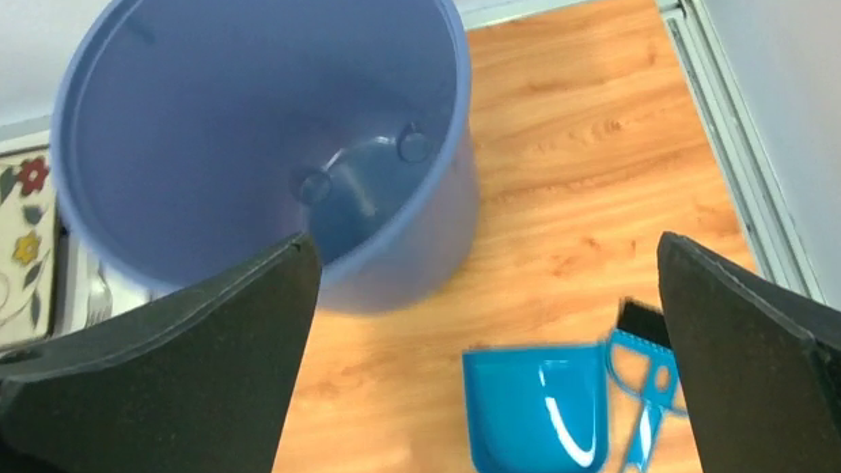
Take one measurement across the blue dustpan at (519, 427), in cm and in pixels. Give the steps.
True size: about 12.0 cm
Opposite edges: (469, 430), (607, 423)
Size in pixels = sqrt((607 - 469)^2 + (430 - 423)^2) = 138 px
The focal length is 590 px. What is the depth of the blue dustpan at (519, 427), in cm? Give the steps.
Depth = focal length * true size / size in pixels = 590 * 12.0 / 138 = 51.3 cm
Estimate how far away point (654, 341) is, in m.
0.516
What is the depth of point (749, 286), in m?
0.102
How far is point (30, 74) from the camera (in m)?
0.603
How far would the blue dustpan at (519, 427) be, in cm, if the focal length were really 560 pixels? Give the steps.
Depth = focal length * true size / size in pixels = 560 * 12.0 / 138 = 48.7 cm
